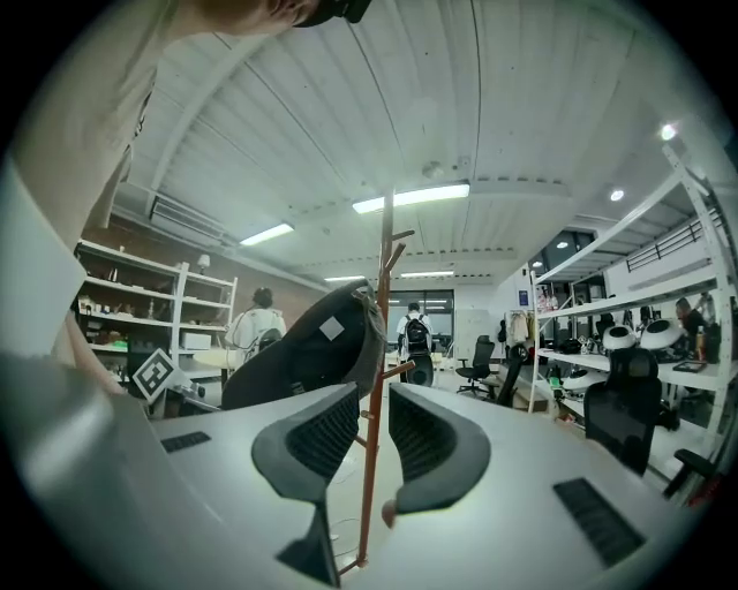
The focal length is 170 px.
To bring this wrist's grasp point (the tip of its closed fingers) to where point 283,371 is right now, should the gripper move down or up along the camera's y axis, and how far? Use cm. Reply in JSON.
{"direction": "down", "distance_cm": 5.7}

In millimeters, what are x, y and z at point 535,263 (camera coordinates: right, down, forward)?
(5011, -1047, 4225)

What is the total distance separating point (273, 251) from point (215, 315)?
6.345ft

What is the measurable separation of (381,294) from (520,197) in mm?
2198

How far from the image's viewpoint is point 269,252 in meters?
3.805

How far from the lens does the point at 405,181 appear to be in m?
1.748

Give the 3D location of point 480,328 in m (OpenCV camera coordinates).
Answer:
(2.885, 0.886, 4.303)

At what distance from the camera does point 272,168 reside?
1.529 meters

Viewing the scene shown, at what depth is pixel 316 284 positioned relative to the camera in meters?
5.488

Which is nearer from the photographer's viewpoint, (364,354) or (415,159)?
(364,354)

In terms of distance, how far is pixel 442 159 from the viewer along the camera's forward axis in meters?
1.394

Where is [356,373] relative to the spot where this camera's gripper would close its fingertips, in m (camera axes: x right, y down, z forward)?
(-0.014, 0.038, 0.088)

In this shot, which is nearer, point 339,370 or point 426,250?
point 339,370

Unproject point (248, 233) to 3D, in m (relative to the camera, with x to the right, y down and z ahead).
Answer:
(-2.504, -1.258, 2.882)

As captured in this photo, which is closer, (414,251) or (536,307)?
(536,307)

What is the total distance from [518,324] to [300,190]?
5787 mm

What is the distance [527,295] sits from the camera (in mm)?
4201

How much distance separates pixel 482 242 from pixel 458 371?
2.508m

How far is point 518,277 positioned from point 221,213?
7.364 meters

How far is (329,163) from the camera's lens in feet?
5.002

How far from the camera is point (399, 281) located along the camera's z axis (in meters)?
5.448

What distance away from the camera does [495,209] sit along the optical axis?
1.966m

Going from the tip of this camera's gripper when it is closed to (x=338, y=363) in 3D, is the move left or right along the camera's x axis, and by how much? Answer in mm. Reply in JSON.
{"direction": "left", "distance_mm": 51}

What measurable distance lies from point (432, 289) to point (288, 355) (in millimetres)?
5627

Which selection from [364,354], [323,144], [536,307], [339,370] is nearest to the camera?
[364,354]

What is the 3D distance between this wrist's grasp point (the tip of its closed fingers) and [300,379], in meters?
0.187

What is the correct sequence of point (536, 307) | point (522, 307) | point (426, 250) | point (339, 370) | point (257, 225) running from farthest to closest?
point (522, 307) → point (426, 250) → point (257, 225) → point (536, 307) → point (339, 370)
